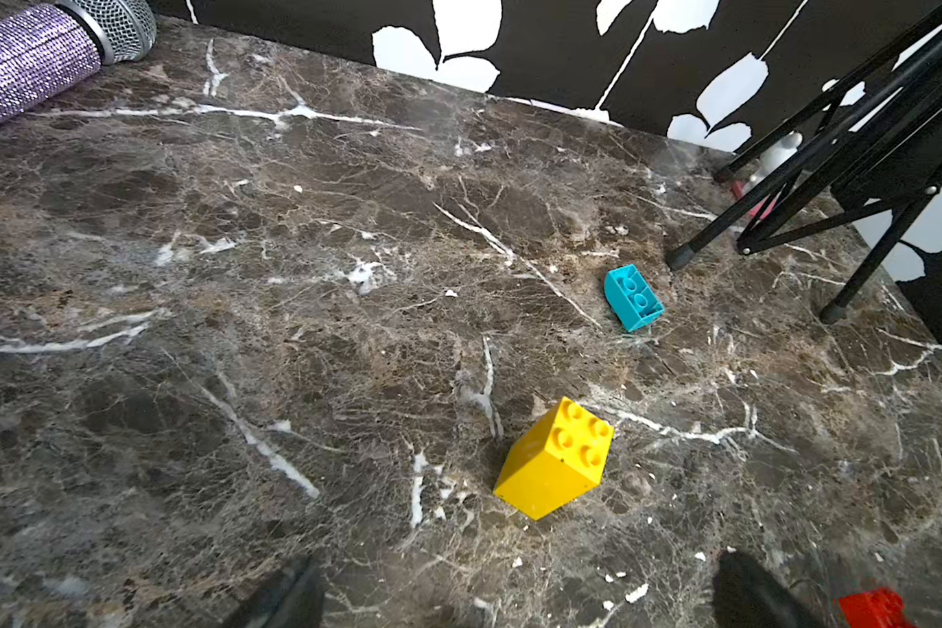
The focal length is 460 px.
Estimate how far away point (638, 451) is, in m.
0.34
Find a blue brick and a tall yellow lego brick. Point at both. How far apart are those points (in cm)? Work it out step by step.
Blue brick: pixel (630, 296), depth ≈ 39.1 cm
Tall yellow lego brick: pixel (552, 470), depth ≈ 23.1 cm
Gap in the image plane ≈ 11.8 cm
Depth gap = 39.1 - 23.1 = 16.0 cm
Straight-line distance = √(gap in the image plane² + depth gap²) = √(11.8² + 16.0²) = 19.9 cm
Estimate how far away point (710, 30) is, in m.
0.54
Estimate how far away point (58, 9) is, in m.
0.29
